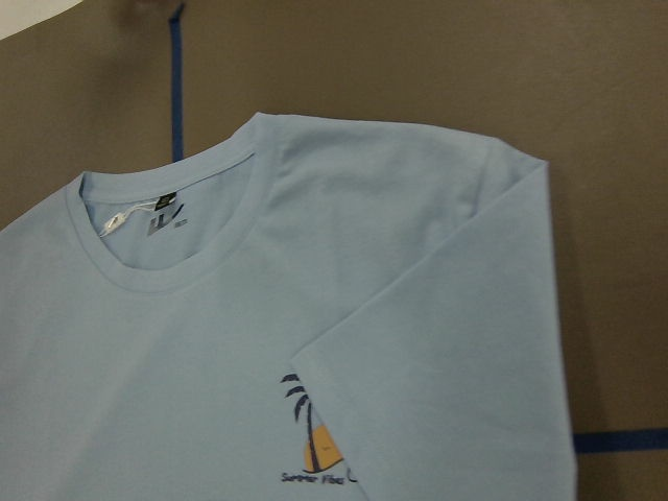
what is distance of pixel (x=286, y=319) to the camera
~12 inches

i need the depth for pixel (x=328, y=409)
~11 inches

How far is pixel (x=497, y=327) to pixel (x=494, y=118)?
~5 inches

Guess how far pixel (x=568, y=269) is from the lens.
~10 inches

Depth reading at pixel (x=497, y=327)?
~10 inches

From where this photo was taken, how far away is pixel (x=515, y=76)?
~12 inches

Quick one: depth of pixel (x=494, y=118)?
~12 inches

